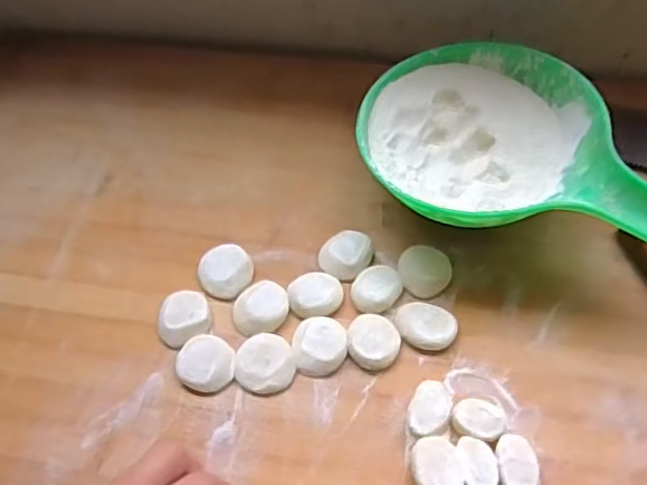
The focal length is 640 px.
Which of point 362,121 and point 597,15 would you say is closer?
point 362,121

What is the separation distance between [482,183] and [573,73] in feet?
0.355

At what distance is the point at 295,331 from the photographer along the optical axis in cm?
44.7

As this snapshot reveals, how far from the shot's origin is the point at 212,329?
17.95 inches

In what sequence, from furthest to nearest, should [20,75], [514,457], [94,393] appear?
[20,75], [94,393], [514,457]

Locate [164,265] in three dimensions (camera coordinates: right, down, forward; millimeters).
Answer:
(-120, 17, 489)

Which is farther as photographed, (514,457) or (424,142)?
(424,142)

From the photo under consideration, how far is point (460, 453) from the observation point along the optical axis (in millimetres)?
388

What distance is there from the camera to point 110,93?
0.594 m

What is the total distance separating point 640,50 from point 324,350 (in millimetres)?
380

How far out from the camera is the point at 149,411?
0.428m

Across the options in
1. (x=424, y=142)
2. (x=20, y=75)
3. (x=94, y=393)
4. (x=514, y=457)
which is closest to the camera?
(x=514, y=457)

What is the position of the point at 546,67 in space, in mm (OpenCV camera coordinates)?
(171, -133, 489)

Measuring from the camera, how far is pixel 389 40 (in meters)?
0.587

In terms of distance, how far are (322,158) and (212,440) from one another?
24.4 centimetres

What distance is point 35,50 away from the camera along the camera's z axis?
636 millimetres

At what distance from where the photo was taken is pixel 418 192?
458mm

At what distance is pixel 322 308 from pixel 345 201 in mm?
100

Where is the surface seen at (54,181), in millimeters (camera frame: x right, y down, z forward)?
(-221, -50, 531)

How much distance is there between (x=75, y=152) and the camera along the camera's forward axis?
1.789 feet

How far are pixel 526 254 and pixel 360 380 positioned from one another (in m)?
0.157

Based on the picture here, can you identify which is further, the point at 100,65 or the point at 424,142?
the point at 100,65

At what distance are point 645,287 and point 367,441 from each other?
0.227m
